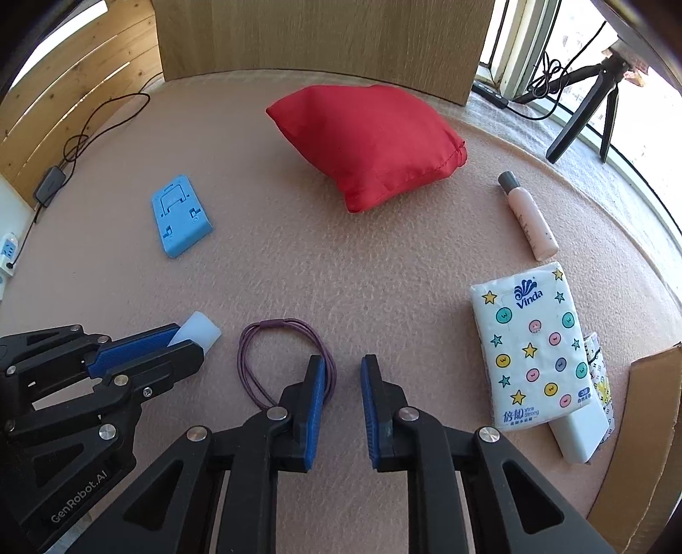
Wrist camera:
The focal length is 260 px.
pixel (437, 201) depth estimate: 16.0 cm
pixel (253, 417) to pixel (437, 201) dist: 16.2 cm
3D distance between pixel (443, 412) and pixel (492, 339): 4.4 cm
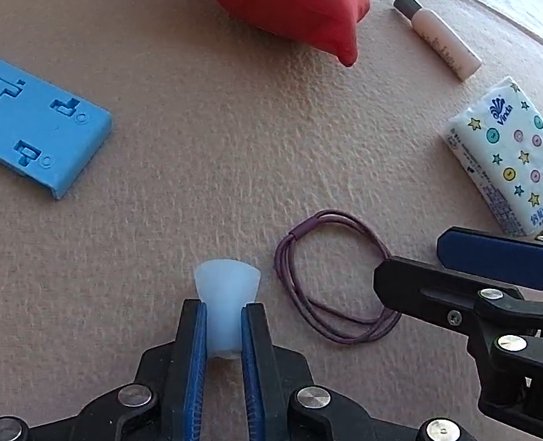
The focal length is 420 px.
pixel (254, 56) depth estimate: 18.7 cm
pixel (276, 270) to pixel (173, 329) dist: 4.2 cm
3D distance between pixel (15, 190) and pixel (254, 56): 12.1 cm
